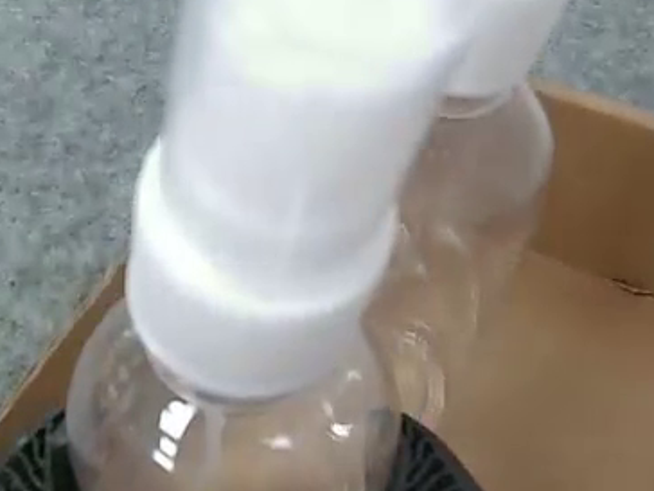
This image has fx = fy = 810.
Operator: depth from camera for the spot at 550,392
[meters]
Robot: 0.259 m
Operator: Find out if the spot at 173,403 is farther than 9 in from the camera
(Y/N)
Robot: N
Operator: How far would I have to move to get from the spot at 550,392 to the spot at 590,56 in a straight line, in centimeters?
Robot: 17.5 cm
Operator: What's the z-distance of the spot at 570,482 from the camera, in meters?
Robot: 0.243 m
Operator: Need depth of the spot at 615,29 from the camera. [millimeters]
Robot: 382 mm
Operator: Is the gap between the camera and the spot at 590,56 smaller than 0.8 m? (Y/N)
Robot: Y
